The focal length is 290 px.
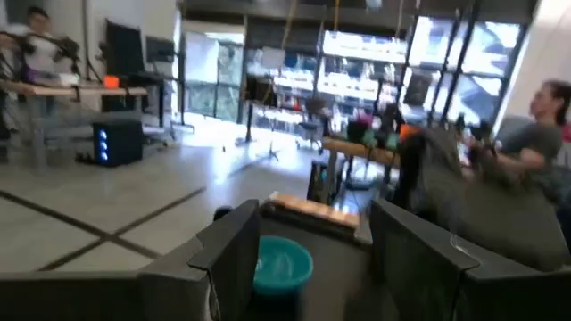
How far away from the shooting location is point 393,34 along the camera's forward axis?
4.422 m

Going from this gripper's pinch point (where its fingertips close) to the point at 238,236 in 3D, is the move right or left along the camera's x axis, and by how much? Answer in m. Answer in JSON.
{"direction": "left", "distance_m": 0.023}

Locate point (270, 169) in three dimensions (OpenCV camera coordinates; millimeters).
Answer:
(-276, 104, 4526)

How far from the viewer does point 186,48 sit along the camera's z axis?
529.1cm

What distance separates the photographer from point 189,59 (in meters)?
5.332

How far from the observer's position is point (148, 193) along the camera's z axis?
10.561 ft

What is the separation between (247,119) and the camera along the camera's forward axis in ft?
18.050

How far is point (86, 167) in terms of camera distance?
144.85 inches

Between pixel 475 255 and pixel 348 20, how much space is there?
16.863 feet

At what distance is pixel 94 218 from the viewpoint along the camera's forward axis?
8.453 feet

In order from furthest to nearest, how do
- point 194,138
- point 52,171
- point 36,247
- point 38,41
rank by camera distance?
point 194,138 > point 52,171 > point 38,41 > point 36,247

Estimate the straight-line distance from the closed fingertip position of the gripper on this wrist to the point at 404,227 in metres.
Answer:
0.037

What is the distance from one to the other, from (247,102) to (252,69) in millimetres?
563

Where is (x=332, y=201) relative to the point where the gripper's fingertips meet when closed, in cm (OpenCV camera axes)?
(44.6, 37.4, 289.5)

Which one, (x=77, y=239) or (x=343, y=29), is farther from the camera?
(x=343, y=29)

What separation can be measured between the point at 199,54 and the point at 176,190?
3011 millimetres

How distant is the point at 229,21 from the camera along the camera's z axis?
5026 millimetres

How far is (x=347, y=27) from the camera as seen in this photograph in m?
4.596

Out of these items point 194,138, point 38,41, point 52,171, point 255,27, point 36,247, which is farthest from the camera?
point 194,138

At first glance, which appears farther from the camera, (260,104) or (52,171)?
(260,104)

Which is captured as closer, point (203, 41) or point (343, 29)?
point (343, 29)

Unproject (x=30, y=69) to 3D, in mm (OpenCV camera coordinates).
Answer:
(-2694, -984, 2987)

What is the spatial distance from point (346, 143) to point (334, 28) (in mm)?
3064

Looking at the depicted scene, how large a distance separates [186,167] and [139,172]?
647mm

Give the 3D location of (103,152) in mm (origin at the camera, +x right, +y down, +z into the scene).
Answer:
(-2387, -144, 3707)

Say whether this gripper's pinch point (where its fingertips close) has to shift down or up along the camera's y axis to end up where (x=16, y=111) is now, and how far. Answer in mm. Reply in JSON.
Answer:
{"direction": "up", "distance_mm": 626}

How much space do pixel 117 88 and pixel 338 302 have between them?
149.69 inches
